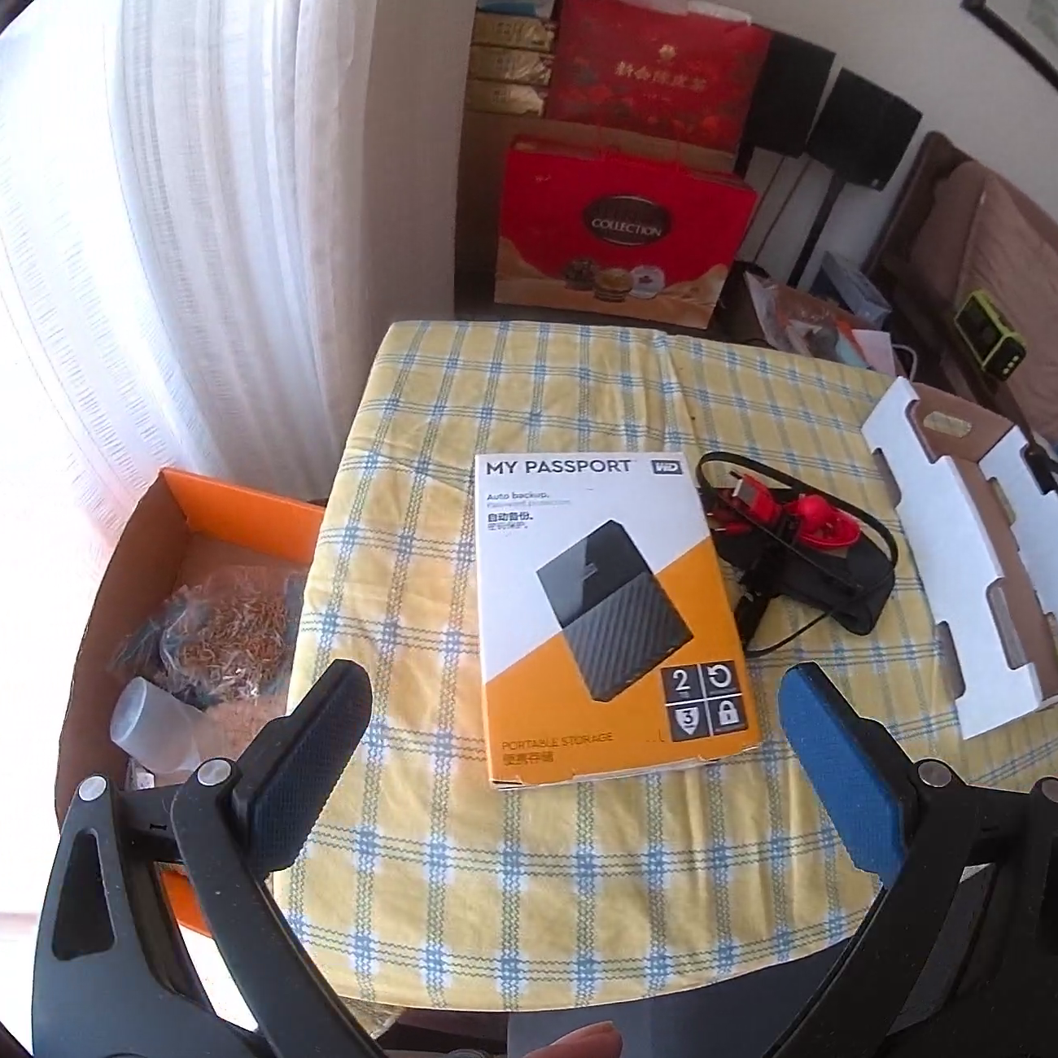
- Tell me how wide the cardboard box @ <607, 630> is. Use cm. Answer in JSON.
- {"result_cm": 9.9}
